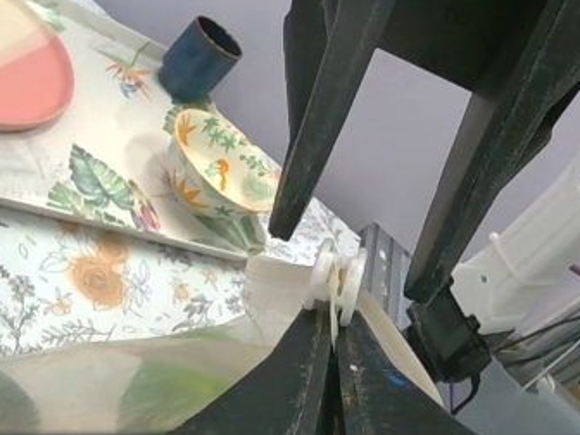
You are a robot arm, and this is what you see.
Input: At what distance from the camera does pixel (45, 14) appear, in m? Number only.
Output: 0.691
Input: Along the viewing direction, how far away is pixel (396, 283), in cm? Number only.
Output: 85.9
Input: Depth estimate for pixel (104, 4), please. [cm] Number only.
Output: 83.7
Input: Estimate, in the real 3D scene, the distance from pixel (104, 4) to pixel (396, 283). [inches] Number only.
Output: 19.5
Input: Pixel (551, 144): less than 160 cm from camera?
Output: Yes.
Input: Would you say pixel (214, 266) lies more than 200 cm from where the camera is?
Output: No.
